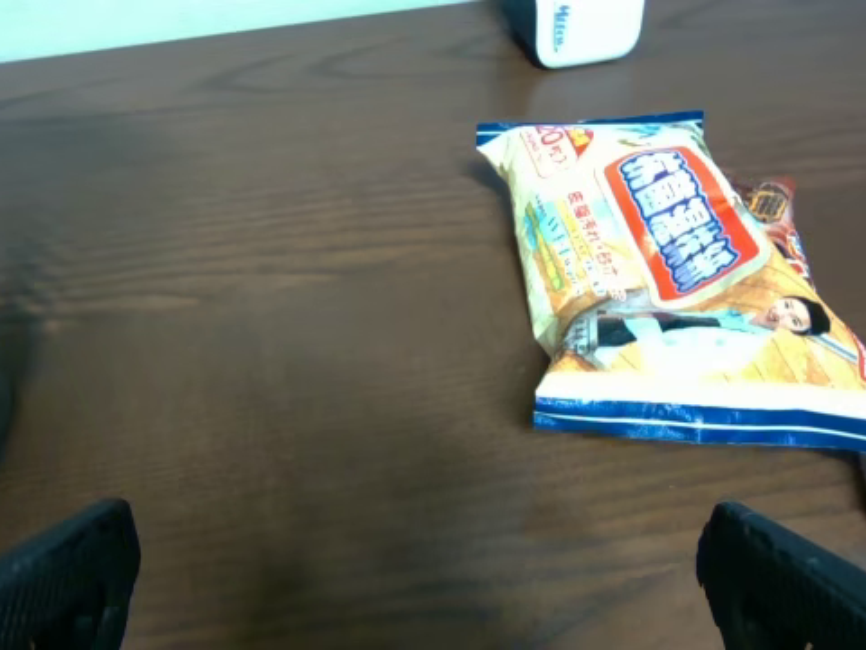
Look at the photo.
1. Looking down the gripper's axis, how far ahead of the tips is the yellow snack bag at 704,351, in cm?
11.3cm
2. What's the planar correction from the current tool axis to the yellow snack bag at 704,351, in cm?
right by 10.4cm and down by 2.8cm
